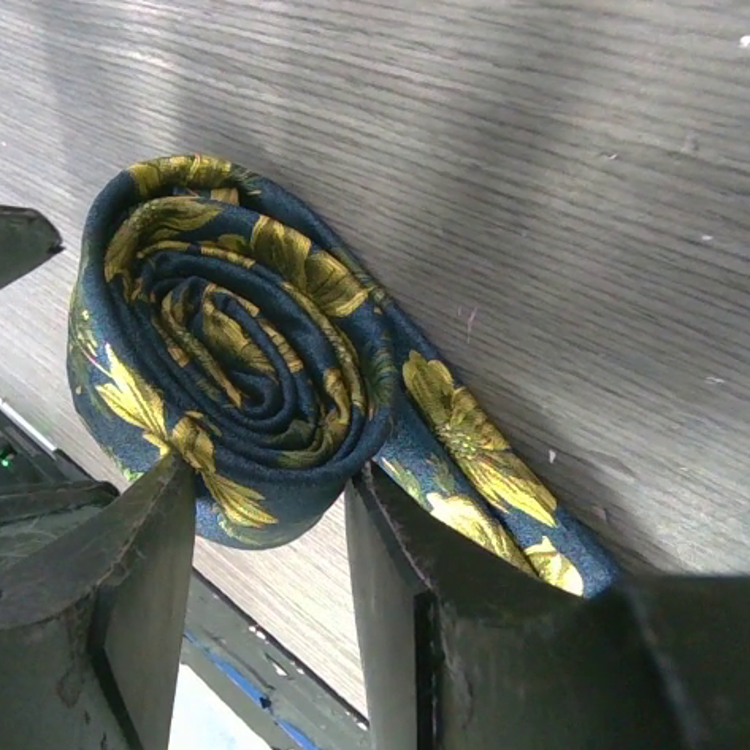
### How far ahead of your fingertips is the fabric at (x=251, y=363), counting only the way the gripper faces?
12 mm

